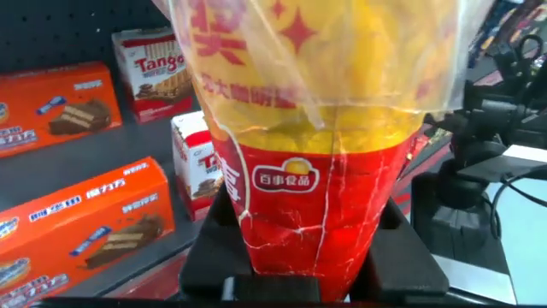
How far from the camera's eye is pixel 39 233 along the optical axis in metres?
0.227

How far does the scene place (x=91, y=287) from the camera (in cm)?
27.8

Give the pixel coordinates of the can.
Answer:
(325, 171)
